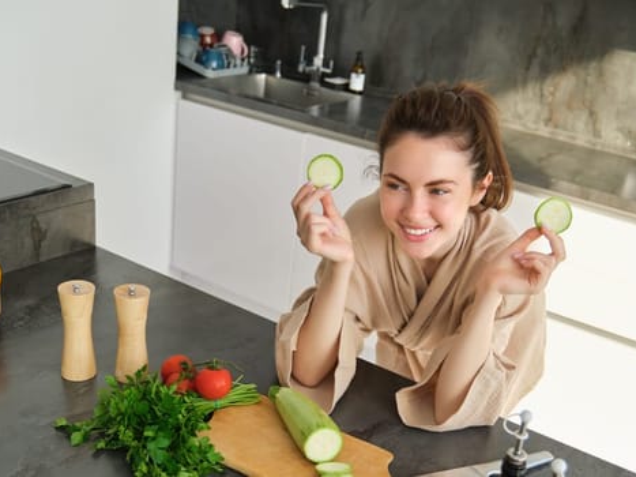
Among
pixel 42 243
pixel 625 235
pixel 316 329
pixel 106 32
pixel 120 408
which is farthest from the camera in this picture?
pixel 106 32

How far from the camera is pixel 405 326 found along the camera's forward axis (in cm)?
147

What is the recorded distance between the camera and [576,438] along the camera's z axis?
2.49 meters

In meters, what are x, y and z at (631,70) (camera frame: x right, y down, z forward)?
(0.99, -0.53, 2.66)

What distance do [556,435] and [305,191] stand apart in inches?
64.9

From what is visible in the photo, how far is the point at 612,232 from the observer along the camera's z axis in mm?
2286

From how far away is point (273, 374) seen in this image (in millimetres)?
1319

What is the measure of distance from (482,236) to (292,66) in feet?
7.08

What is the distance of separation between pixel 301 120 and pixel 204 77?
0.58 metres

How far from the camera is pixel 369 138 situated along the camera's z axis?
264cm

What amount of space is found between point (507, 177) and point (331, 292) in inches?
13.9

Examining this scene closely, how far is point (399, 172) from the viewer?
1290 mm

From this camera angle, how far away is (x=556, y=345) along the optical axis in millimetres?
2452

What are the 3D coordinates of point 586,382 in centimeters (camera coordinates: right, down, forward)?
(77, 41, 243)

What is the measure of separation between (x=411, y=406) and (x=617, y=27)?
6.11 ft

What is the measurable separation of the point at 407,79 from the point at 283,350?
6.77 feet

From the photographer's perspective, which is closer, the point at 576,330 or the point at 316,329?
the point at 316,329

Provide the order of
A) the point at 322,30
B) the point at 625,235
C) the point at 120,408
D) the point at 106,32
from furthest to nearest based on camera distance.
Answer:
the point at 322,30, the point at 106,32, the point at 625,235, the point at 120,408

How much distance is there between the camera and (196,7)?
10.9 ft

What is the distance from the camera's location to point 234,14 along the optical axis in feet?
11.4

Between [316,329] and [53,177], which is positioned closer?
[316,329]

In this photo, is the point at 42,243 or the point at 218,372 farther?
the point at 42,243

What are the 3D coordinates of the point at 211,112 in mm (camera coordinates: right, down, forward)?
(-371, -442, 2998)
